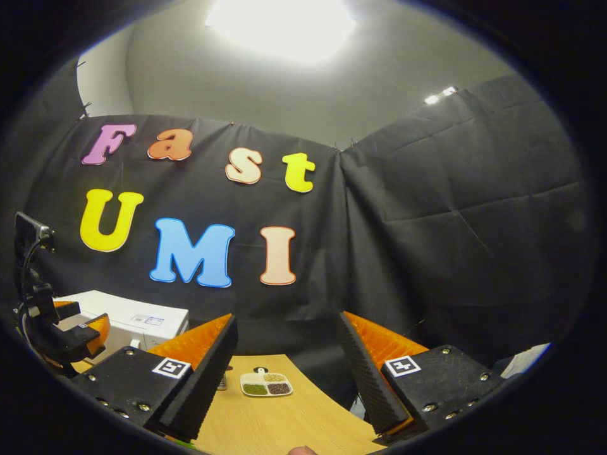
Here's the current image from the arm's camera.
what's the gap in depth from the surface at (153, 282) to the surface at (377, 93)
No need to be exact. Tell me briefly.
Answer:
909 mm behind.
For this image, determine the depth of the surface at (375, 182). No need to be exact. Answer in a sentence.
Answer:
Its depth is about 971 mm.
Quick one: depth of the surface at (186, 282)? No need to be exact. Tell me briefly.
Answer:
Maybe 701 mm.
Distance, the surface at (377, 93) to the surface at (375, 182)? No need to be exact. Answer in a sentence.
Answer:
My estimate is 1470 mm.
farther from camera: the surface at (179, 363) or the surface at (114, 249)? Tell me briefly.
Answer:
Looks like the surface at (114, 249).
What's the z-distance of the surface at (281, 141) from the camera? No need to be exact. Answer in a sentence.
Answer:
It's about 1153 mm away.
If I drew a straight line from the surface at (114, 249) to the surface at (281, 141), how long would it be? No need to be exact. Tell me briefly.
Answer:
approx 1134 mm
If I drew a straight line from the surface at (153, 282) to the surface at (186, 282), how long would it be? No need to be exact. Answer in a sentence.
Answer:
The distance is about 150 mm.
